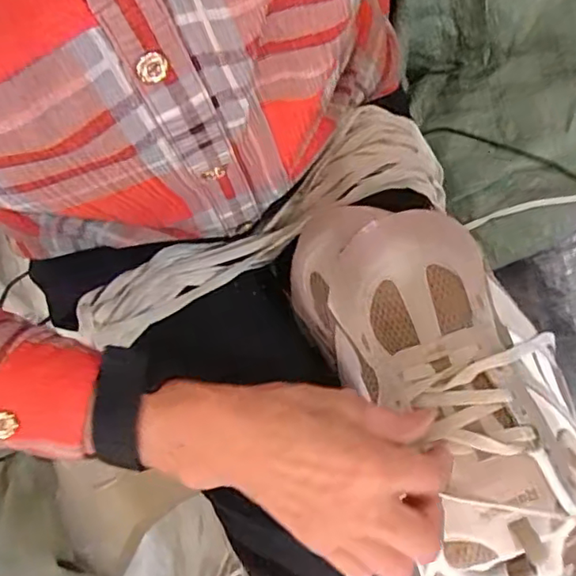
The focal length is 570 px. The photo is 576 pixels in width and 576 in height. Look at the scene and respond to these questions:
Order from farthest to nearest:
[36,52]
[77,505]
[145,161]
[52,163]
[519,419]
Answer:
[77,505]
[519,419]
[145,161]
[52,163]
[36,52]

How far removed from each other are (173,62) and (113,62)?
0.023 metres

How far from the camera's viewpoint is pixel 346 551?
27.7 cm

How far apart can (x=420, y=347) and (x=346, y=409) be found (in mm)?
75

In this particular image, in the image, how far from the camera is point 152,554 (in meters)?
0.712

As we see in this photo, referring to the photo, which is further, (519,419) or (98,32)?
(519,419)

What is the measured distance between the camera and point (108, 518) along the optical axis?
2.439ft

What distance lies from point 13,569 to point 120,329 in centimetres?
42.6

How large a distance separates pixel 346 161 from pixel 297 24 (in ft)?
0.640

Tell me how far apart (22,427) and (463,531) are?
9.50 inches

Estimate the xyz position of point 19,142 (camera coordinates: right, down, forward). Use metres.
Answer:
(-0.102, -0.056, 0.219)

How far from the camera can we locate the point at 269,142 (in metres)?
0.302

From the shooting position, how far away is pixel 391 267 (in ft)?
1.093

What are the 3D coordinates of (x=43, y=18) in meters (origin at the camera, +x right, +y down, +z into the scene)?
(-0.086, -0.094, 0.201)

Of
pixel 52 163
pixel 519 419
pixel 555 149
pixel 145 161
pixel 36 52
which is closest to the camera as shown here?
pixel 36 52

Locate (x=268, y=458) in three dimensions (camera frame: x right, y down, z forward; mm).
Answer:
(-9, 80, 269)

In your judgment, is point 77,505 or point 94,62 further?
point 77,505

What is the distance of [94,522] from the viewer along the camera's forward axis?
2.430 feet

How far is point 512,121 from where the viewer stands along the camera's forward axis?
27.06 inches

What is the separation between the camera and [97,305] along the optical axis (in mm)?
407

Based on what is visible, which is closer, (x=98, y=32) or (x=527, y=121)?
(x=98, y=32)

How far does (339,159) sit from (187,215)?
0.441 feet

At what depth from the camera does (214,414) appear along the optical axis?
0.277 meters
